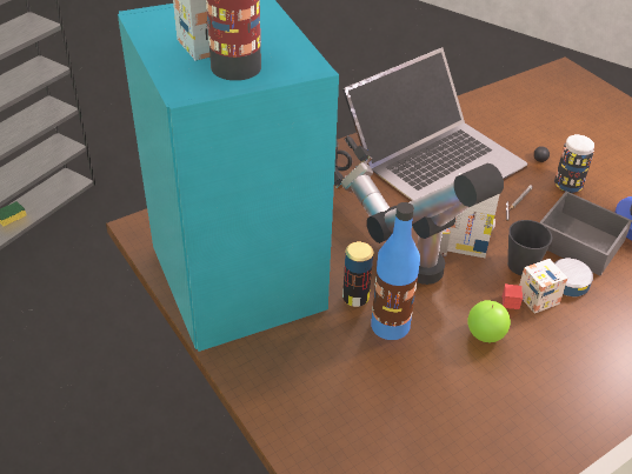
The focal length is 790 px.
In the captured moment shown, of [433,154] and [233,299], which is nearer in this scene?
[233,299]

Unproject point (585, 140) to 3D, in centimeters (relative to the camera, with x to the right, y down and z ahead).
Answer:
(62.4, -22.3, 178.6)

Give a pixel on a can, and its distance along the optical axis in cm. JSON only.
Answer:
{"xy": [357, 274], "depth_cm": 150.3}

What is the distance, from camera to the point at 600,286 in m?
1.622

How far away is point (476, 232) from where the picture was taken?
1.635 meters

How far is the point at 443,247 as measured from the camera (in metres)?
1.661

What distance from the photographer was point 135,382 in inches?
99.54

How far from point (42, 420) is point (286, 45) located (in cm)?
162.8

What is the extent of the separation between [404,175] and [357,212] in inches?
6.56

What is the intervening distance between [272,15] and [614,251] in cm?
88.8

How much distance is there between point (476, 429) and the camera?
1367 mm

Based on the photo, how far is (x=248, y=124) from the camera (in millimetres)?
1191

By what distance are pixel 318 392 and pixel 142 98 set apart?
1.936 ft

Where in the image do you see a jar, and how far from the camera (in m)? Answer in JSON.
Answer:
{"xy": [574, 164], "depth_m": 1.783}

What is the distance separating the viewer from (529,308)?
5.162 ft

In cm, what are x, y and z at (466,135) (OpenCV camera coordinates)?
(38.3, -25.8, 198.4)

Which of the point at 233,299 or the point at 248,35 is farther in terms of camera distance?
the point at 233,299

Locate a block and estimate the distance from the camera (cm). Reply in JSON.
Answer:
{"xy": [512, 296], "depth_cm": 155.0}

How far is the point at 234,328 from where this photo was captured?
4.870 feet

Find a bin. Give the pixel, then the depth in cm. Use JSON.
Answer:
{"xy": [586, 229], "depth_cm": 174.6}
